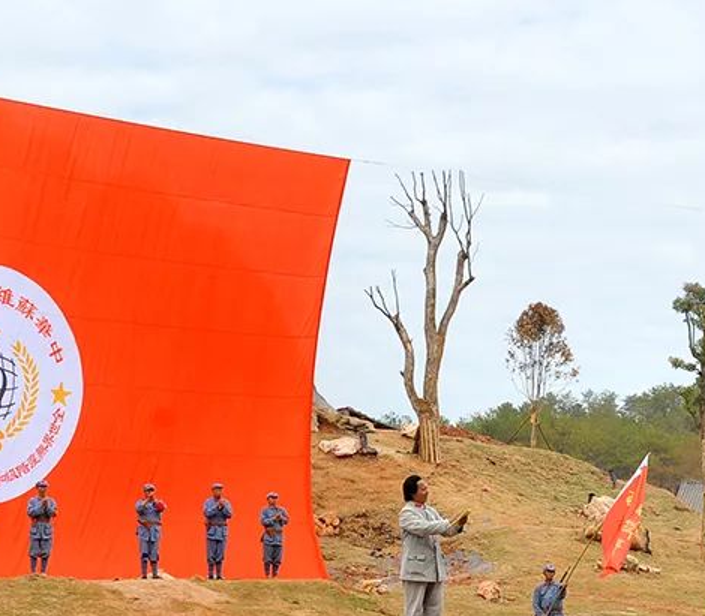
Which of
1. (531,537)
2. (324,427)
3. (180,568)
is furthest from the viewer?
(324,427)

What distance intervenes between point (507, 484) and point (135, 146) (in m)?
19.6

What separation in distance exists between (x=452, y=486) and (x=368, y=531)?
15.8ft

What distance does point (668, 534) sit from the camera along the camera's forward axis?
43.8 metres

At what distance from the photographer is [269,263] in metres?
29.4

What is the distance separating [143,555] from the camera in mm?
26348

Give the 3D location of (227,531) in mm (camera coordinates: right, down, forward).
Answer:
(-2207, 3945, 27382)

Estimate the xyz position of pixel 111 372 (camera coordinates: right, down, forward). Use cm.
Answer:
(-426, 114, 2748)

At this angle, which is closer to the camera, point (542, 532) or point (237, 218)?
point (237, 218)

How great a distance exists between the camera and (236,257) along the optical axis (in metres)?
29.1

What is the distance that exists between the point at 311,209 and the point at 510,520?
1264cm

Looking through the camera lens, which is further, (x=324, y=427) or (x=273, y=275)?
(x=324, y=427)

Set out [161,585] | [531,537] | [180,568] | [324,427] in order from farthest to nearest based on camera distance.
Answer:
1. [324,427]
2. [531,537]
3. [180,568]
4. [161,585]

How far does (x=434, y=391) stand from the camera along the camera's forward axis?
44.4 meters

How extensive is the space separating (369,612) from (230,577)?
12.6 feet

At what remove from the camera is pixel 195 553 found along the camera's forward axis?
91.0 feet

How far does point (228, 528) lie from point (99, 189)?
6478 millimetres

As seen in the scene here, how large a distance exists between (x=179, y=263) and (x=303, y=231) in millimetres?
2642

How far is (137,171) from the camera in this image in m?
28.3

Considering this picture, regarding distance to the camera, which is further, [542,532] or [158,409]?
[542,532]

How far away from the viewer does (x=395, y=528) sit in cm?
3791

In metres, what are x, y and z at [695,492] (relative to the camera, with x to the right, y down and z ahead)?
(15.12, 8.18, 69.88)

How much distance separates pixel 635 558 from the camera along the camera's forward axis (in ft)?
120
